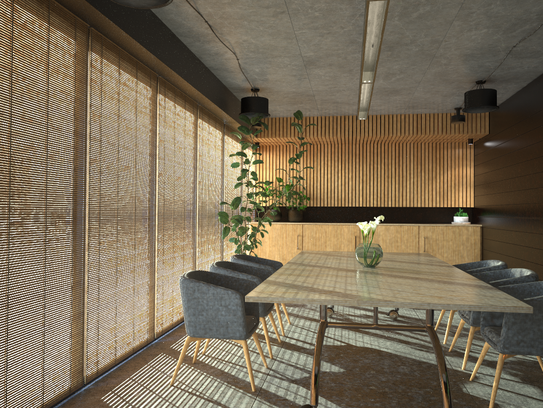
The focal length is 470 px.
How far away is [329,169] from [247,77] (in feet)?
14.3

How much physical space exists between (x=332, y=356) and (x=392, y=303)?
2099 millimetres

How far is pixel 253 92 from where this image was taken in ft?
25.2

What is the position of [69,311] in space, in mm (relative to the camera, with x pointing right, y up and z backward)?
(-1606, -850, -3742)

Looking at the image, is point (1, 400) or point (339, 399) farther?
point (339, 399)

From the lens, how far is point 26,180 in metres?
3.23

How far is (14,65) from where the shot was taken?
10.2 feet

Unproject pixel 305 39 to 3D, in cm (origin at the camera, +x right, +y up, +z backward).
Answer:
(39, 190, -542)

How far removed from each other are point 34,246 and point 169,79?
2.94 metres

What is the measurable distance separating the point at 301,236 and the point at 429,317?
6670 millimetres

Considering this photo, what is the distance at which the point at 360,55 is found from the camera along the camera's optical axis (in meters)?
5.97

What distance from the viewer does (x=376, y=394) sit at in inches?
153

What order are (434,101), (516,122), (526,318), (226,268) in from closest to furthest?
1. (526,318)
2. (226,268)
3. (516,122)
4. (434,101)

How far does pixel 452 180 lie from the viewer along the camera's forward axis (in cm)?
1040

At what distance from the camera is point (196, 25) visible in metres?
5.04

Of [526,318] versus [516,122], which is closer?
[526,318]

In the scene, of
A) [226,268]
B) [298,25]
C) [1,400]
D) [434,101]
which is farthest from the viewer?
[434,101]

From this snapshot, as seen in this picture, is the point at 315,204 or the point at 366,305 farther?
the point at 315,204

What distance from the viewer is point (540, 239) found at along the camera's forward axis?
6732 mm

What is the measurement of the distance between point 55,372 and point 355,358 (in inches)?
111

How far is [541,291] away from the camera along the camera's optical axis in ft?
13.4

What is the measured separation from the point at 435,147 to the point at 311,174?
282 centimetres

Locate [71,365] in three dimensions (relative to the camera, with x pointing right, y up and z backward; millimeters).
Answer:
(-1603, -1296, -3775)
